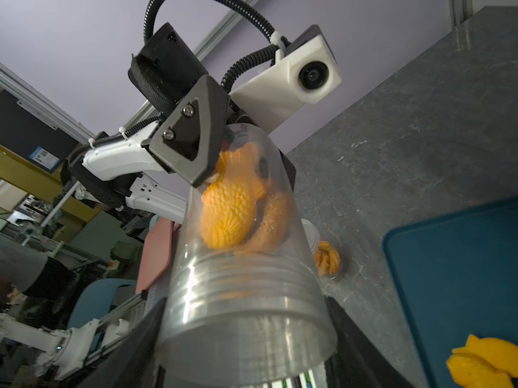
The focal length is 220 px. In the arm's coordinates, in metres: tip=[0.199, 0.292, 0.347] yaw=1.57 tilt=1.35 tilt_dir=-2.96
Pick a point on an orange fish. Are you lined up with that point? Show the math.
Orange fish: pixel (229, 197)
Spot straight below the gripper: (244, 312)
Offset right in the image ≈ 0.013 m (measured in the arm's xy plane; from this camera angle, the point appears left of the landing spot)
Offset up in the image ≈ 0.036 m
Image right, in the arm's axes = (cos(yaw), sin(yaw)) = (cos(1.57), sin(1.57)) = (0.001, 1.000)
Image up, in the arm's axes = (-sin(yaw), cos(yaw)) = (-1.000, 0.001)
Move = offset right × image right + offset up × image up = 0.013 × (0.001, 1.000) + 0.036 × (-1.000, 0.001) = (-0.036, 0.013) m
Goal = tip + move = (0.199, 0.292) + (-0.036, 0.013) = (0.163, 0.305) m
Distance to move = √((-0.036)² + 0.013²) = 0.038 m
Lined up (within 0.02 m)? 0.038 ≥ 0.02, so no
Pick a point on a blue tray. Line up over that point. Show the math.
Blue tray: pixel (471, 260)
Spot straight below the gripper: (244, 312)
Offset right in the image ≈ 0.145 m
Offset up in the image ≈ 0.128 m
Image right, in the arm's axes = (cos(yaw), sin(yaw)) = (cos(1.57), sin(1.57)) = (0.001, 1.000)
Image up, in the arm's axes = (-sin(yaw), cos(yaw)) = (-1.000, 0.001)
Move = offset right × image right + offset up × image up = 0.145 × (0.001, 1.000) + 0.128 × (-1.000, 0.001) = (-0.128, 0.145) m
Goal = tip + move = (0.199, 0.292) + (-0.128, 0.145) = (0.071, 0.437) m
Distance to move = √((-0.128)² + 0.145²) = 0.193 m
Lined up before the move (within 0.02 m)? 0.193 ≥ 0.02, so no
